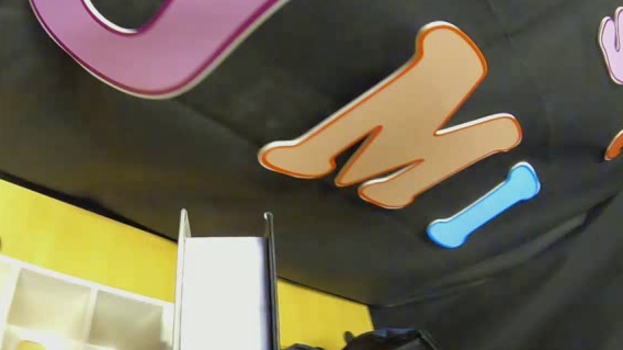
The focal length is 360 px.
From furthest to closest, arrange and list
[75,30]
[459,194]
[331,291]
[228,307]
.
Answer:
[331,291] → [459,194] → [75,30] → [228,307]

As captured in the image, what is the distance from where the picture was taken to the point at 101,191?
461mm

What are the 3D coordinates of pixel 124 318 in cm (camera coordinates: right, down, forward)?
(-20.5, 17.6, 31.7)

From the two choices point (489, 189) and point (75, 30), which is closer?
point (75, 30)

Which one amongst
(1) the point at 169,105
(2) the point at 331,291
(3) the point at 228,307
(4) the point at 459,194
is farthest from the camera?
(2) the point at 331,291

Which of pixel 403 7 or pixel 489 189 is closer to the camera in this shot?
pixel 403 7

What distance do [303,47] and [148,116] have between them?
0.627 feet

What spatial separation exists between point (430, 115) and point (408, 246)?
0.39 meters

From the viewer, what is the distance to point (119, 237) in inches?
20.84

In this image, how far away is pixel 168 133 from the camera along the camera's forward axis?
0.39m

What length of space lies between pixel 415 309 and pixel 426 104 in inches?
33.53

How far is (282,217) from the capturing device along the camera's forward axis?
55.9 cm

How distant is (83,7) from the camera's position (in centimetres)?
23.5

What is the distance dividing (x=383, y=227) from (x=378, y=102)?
12.86 inches

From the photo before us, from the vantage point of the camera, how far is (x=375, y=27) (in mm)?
330

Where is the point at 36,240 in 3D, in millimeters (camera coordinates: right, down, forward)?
(-413, 93, 406)

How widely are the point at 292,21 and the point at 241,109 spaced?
129mm

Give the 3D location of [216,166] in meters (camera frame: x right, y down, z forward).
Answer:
(-0.123, -0.015, 0.450)

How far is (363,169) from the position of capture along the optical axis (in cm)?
49.0

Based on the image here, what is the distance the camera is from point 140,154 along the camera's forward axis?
0.41 m

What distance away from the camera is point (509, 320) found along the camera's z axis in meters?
0.98

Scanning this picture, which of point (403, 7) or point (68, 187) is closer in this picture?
point (403, 7)

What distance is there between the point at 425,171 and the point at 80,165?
1.632ft
